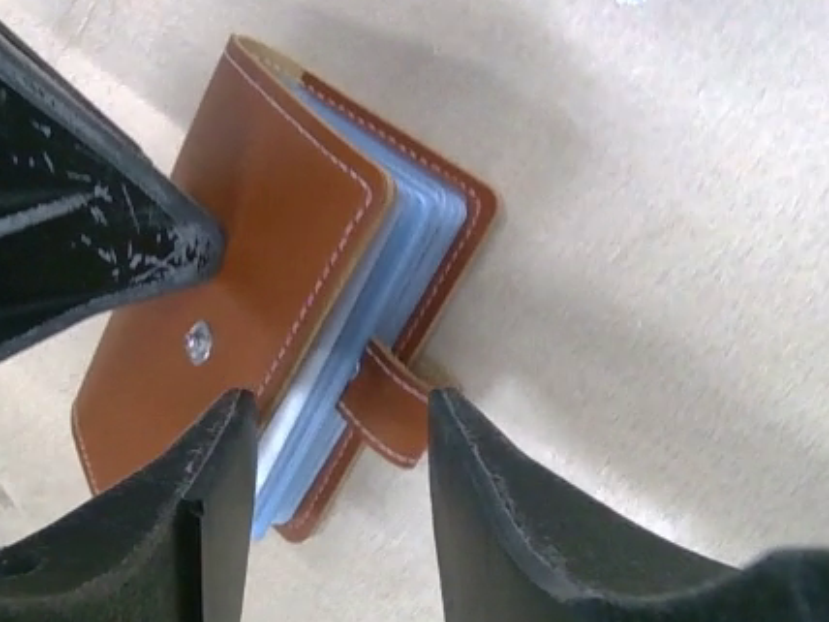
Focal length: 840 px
The TCP must translate sideways to align with the leather cover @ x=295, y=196, by 0.8 cm left.
The leather cover lies ahead of the gripper tips, along the gripper axis, by 3.2 cm.
